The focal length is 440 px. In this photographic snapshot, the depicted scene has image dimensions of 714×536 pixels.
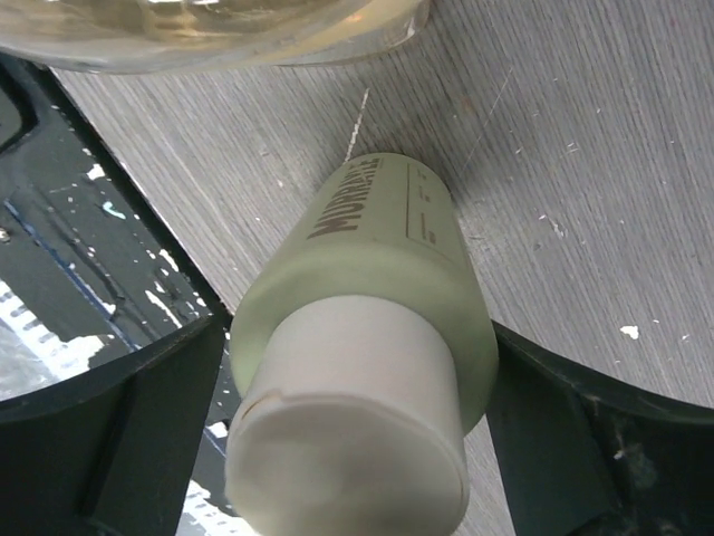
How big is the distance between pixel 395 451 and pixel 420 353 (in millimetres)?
21

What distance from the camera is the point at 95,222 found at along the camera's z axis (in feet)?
0.78

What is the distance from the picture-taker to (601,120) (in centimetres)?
18.9

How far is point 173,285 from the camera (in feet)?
0.82

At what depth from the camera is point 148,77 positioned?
0.665 feet

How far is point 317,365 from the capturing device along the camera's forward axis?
0.08 meters

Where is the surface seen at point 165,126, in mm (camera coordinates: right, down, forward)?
(-90, -71, 212)

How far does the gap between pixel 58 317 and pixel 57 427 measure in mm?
240

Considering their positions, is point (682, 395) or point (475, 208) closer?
point (475, 208)

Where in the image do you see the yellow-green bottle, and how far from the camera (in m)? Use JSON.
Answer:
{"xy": [379, 269], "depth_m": 0.099}

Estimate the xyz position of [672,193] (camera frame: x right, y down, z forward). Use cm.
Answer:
(14.7, -3.6, 19.8)

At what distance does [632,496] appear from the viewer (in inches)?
2.52

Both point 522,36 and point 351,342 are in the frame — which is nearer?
point 351,342

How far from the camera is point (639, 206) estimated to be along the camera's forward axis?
202 millimetres

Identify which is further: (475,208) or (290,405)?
(475,208)

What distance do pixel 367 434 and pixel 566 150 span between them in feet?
0.57

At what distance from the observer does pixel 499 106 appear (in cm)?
19.1

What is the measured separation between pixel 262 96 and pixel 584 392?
0.587 feet
